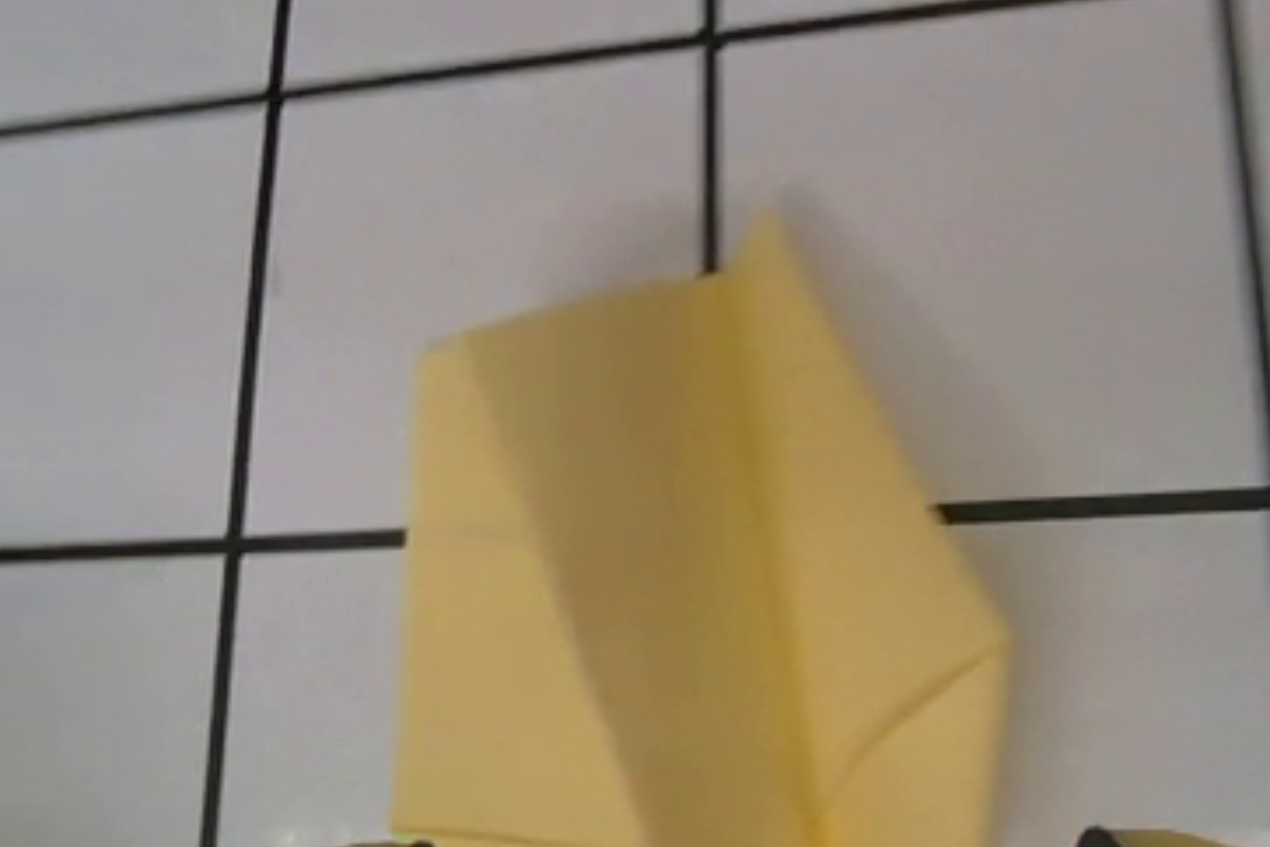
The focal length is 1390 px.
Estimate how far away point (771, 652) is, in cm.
24.7
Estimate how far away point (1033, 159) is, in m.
0.259
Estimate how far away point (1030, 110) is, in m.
0.262
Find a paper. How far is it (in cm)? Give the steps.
Pixel: (708, 649)
Opposite edges: (404, 707), (994, 737)
Apparent size = √((994 − 404)² + (737 − 707)²) = 591 px
True size ≈ 11.0 cm
Distance from the camera = focal length × true size / apparent size = 1390 × 11.0 / 591 = 25.9 cm
